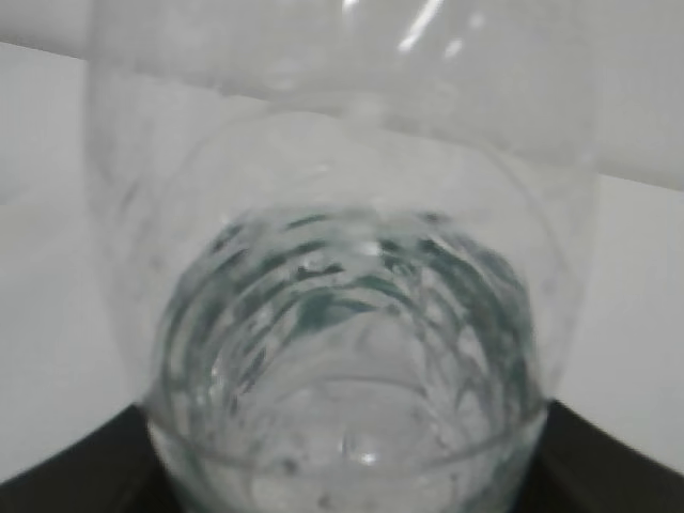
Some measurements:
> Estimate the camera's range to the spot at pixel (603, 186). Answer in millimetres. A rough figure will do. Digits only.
404
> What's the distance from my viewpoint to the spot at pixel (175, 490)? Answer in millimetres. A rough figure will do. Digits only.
77
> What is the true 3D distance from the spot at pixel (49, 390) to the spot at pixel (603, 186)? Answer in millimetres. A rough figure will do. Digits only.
388
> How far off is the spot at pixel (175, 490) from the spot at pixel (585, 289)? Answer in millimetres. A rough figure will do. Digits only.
288
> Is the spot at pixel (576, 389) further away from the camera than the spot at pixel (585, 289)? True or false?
false
